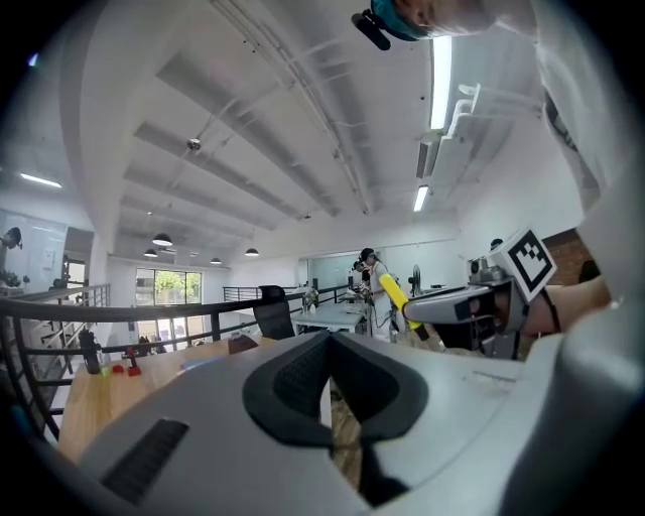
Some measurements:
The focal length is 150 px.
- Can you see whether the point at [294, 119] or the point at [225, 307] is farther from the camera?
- Farther: the point at [294, 119]
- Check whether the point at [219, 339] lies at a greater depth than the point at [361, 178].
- no
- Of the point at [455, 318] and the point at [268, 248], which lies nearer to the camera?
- Pretty sure it's the point at [455, 318].
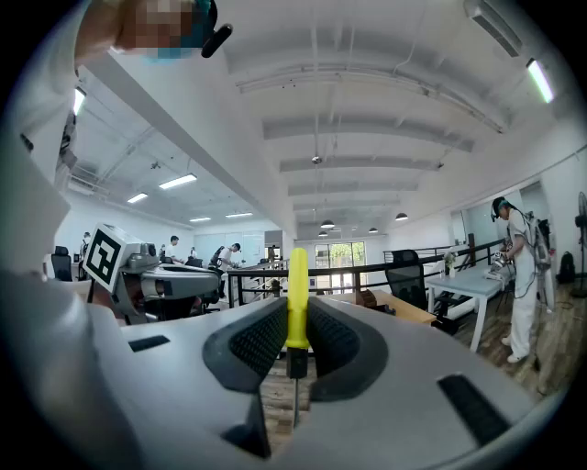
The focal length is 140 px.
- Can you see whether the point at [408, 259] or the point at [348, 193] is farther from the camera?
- Farther: the point at [348, 193]
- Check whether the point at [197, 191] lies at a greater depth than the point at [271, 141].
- yes
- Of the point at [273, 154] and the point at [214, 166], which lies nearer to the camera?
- Pretty sure it's the point at [214, 166].
